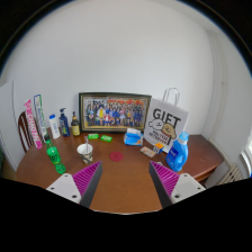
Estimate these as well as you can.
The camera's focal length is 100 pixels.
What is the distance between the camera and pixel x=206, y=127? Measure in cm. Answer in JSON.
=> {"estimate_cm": 104.7}
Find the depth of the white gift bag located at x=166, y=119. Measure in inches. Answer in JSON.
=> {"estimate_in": 25.1}
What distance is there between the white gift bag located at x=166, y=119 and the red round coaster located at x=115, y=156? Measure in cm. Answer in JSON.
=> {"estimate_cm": 42.9}
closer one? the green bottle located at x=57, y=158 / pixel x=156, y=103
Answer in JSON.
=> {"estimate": "green bottle located at x=57, y=158"}
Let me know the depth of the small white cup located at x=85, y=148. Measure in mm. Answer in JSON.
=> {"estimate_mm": 563}
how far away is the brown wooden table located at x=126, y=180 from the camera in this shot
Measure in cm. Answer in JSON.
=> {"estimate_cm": 46.6}
